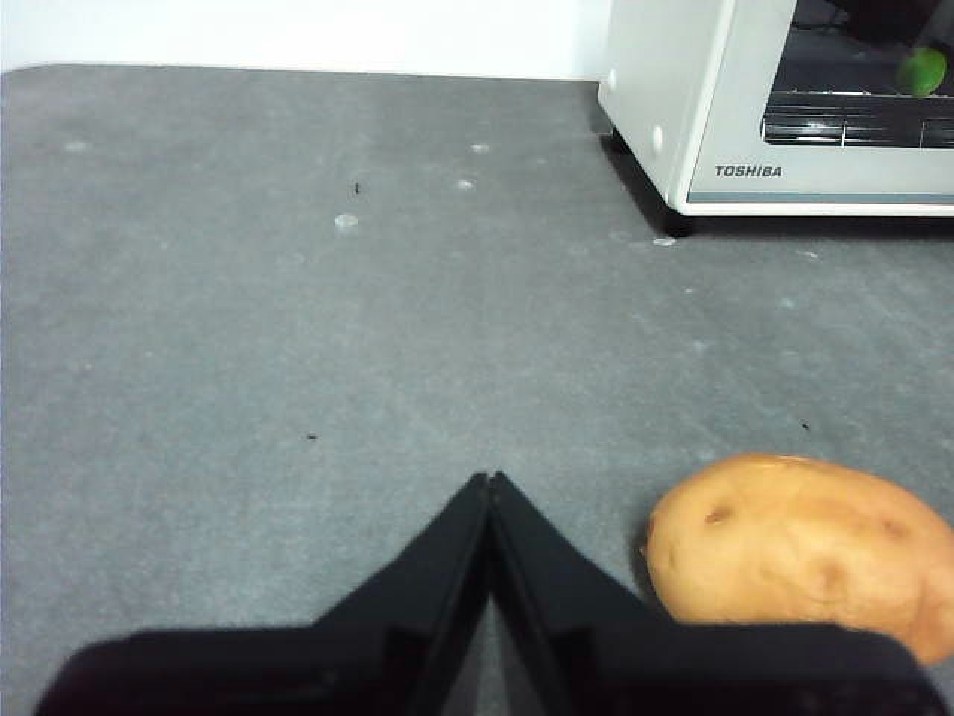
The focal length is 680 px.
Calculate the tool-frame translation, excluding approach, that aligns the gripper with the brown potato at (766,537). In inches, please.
It's 3.1 in to the right and 1.7 in down in the gripper's frame.
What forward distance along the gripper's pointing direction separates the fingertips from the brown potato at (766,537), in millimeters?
About 57 mm.
